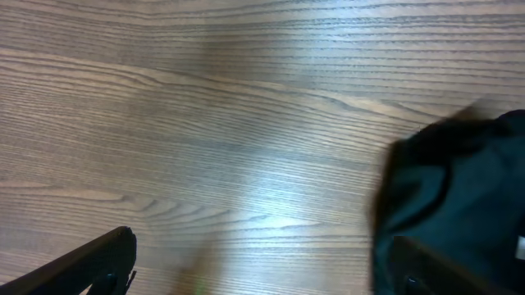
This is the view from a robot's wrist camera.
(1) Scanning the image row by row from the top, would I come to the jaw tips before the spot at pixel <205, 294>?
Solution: yes
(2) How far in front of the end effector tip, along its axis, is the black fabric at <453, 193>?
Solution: 161 millimetres
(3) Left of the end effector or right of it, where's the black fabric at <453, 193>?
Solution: right
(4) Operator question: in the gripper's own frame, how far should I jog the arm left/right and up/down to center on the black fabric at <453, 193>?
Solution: right: 203 millimetres, down: 96 millimetres
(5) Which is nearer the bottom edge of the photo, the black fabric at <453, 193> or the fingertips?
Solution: the fingertips
